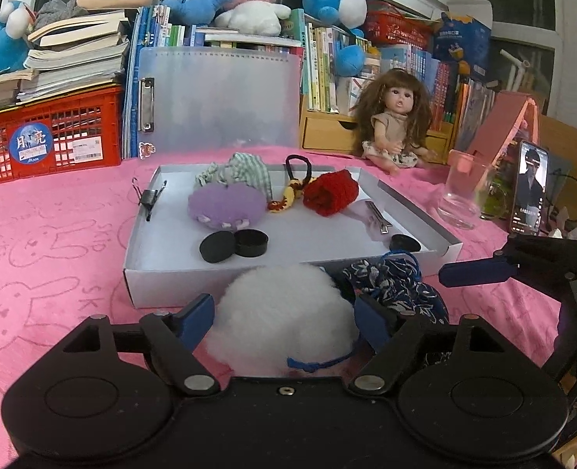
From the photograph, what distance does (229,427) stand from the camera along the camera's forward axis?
0.046 m

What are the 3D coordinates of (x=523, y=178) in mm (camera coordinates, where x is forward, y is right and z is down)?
(367, 401, -92)

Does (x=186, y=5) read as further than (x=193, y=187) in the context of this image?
Yes

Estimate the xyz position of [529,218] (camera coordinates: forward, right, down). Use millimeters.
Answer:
(373, 417, -25)

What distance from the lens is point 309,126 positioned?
59.7 centimetres

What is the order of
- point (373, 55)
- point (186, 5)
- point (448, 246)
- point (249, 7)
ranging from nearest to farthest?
point (448, 246) < point (186, 5) < point (249, 7) < point (373, 55)

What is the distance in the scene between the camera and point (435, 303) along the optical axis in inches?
6.51

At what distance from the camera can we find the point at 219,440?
4.3cm

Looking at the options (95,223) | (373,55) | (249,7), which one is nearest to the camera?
(95,223)

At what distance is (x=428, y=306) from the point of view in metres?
0.163

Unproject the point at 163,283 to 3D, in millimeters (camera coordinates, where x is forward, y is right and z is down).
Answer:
(178, -82, 33)

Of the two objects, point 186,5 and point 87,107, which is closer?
point 87,107

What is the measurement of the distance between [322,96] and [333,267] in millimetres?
565

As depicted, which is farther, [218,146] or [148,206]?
[218,146]

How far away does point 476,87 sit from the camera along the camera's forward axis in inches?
26.51

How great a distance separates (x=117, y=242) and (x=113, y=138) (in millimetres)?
287

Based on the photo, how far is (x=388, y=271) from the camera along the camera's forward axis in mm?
180

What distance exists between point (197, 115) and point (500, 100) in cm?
59.1

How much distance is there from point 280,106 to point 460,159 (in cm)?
35.8

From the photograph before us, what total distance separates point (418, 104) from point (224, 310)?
2.025ft

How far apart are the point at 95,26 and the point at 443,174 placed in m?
0.768

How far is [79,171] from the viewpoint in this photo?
0.418m

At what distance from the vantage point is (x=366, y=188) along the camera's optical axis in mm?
417
